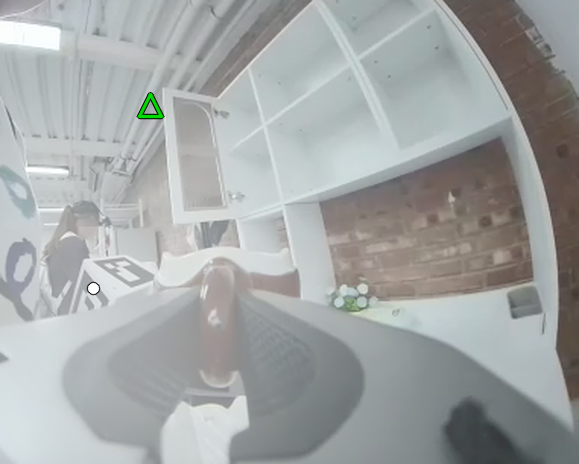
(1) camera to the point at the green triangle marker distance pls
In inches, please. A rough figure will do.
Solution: 69 in
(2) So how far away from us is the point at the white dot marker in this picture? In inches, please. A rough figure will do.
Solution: 6 in
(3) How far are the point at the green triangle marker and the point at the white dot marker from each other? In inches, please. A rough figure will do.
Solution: 93 in
